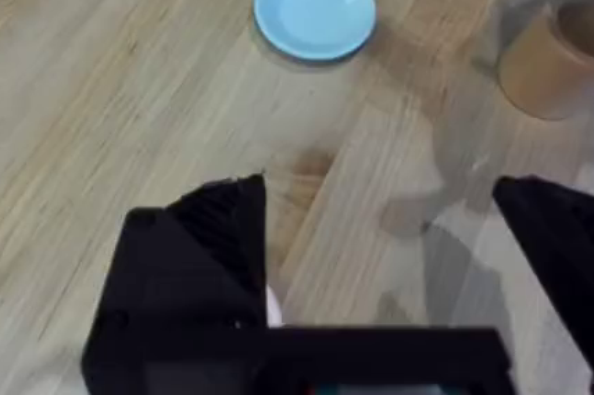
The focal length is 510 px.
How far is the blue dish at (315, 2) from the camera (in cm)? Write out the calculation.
Physical size ≈ 7.9 cm
Edges: (254, 11), (375, 11)
Apparent size = 375 - 254 = 121 px
Depth = focal length × physical size / apparent size = 510 × 7.9 / 121 = 33.3 cm
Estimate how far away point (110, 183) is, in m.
0.288
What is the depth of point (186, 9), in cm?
33.8
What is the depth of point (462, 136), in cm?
31.0
